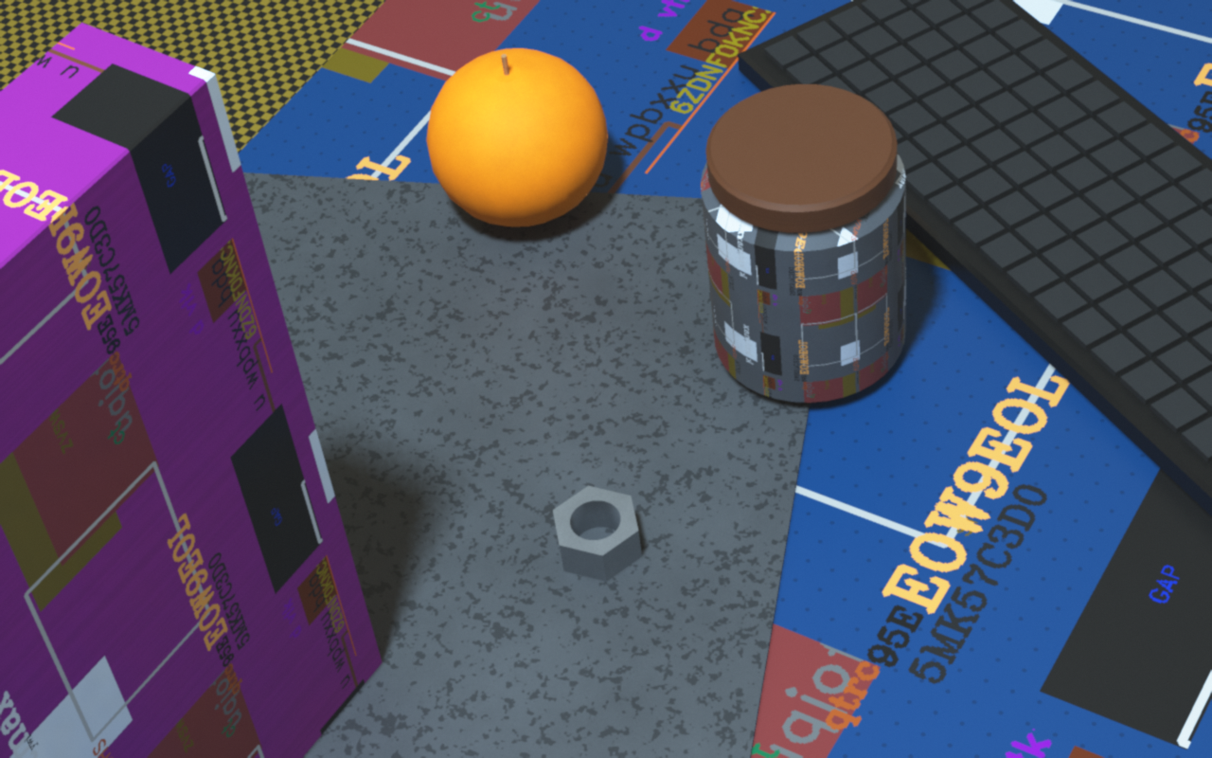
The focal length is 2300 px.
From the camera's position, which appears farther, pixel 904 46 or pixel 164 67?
pixel 904 46

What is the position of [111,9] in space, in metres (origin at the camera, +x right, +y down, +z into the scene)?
(-0.527, -0.394, 2.456)

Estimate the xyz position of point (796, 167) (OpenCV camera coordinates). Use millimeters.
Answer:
(75, -83, 907)

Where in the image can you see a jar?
(805, 242)

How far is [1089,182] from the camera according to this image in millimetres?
1029

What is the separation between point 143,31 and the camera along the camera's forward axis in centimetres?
242.3

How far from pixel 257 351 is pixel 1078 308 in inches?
15.20

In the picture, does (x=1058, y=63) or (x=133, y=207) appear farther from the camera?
(x=1058, y=63)

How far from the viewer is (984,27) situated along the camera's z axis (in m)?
1.11

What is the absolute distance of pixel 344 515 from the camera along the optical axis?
3.144 ft

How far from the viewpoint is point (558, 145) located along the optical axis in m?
1.02

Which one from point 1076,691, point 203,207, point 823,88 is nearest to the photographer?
point 203,207

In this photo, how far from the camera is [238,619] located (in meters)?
0.80

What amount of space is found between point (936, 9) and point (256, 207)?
13.50 inches

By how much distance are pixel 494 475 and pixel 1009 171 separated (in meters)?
0.28

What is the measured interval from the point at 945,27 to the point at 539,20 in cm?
20.7

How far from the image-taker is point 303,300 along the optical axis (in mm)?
1048

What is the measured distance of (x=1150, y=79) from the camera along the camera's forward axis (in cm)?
109.8
